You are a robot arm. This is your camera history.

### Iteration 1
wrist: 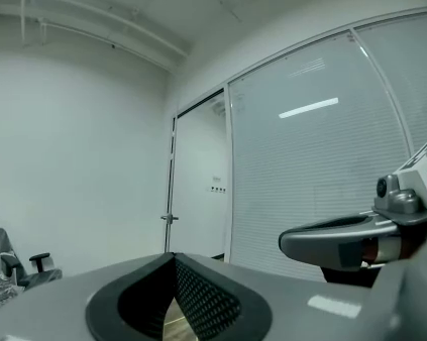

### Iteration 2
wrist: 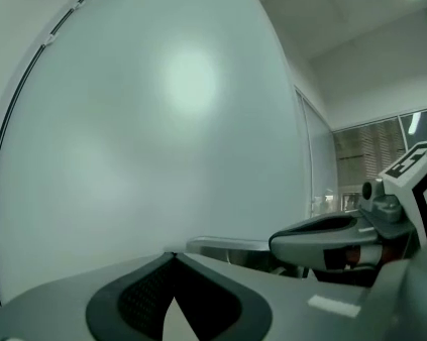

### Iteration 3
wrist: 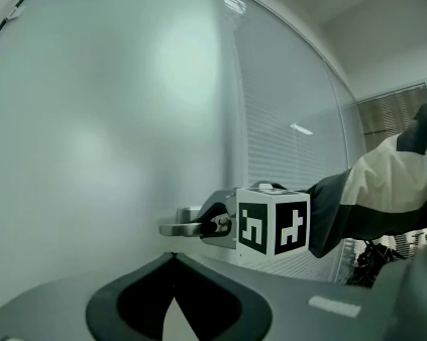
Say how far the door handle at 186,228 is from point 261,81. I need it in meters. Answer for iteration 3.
The distance from the door handle at 186,228 to point 261,81 is 0.6 metres.
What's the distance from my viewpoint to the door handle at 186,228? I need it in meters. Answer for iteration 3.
Relative to the camera, the door handle at 186,228 sits at a depth of 0.3 metres.
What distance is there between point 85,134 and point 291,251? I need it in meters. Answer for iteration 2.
Point 85,134 and point 291,251 are 0.6 metres apart.
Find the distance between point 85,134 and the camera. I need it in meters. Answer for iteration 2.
The camera is separated from point 85,134 by 0.4 metres.
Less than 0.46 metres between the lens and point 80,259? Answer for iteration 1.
No.
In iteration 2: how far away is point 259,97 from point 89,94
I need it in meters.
Straight-line distance, point 89,94 to point 259,97: 1.0 metres.
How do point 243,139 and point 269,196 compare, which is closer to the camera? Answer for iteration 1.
Measured from the camera, the closer of point 243,139 and point 269,196 is point 269,196.
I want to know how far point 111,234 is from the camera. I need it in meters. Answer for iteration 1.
Looking through the camera, point 111,234 is about 1.3 metres away.
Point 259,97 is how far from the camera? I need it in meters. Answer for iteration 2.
The range from the camera to point 259,97 is 1.0 metres.
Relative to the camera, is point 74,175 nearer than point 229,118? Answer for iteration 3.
Yes.
